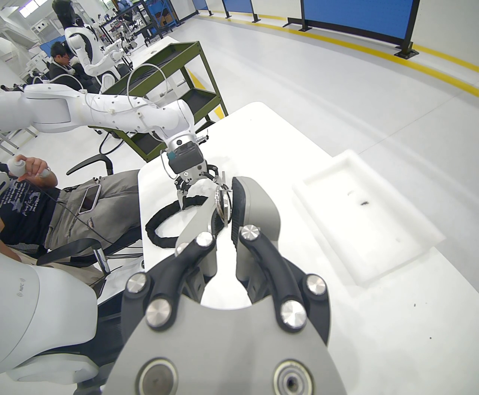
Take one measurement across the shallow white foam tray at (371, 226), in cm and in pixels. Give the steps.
True span ≈ 25.0 cm
Edges: (331, 159), (402, 263)
Span in pixels = √((402 - 331)² + (263 - 159)²) = 126 px
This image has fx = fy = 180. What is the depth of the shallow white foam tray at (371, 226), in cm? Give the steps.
Distance from the camera = focal length × true span / span in pixels = 180 × 25.0 / 126 = 35.7 cm
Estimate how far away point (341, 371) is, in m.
0.257
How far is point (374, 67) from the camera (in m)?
1.553
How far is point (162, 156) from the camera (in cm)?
73.9
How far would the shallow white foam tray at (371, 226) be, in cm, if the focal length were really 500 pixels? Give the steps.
Distance from the camera = focal length × true span / span in pixels = 500 × 25.0 / 126 = 99.2 cm
